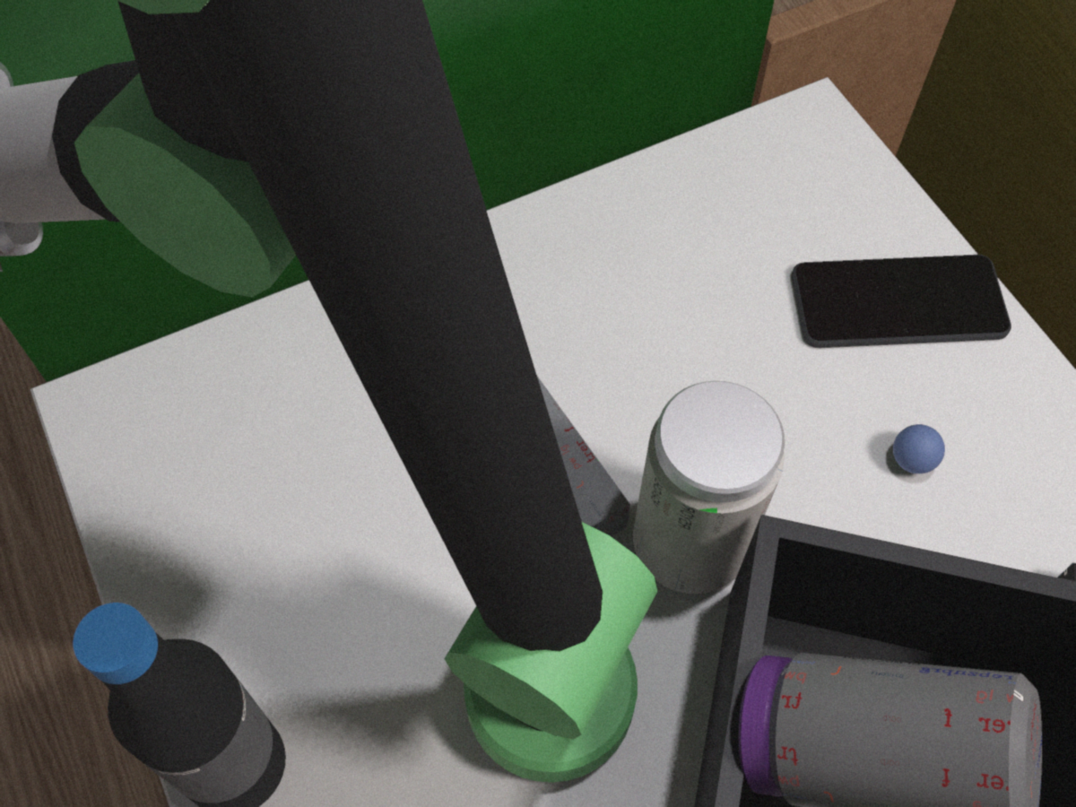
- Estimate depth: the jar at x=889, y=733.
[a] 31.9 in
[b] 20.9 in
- [b] 20.9 in
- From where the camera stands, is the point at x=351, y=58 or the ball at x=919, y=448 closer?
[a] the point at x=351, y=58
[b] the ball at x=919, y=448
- [a] the point at x=351, y=58
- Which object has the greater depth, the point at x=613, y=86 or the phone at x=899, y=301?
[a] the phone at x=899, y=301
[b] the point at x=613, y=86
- [b] the point at x=613, y=86
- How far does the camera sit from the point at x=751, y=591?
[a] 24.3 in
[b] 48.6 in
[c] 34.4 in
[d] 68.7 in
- [a] 24.3 in
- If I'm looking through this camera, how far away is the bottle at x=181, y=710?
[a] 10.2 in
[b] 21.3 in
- [b] 21.3 in
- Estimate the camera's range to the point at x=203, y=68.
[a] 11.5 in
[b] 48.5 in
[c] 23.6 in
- [a] 11.5 in
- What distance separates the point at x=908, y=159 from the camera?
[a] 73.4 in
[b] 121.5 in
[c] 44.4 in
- [c] 44.4 in
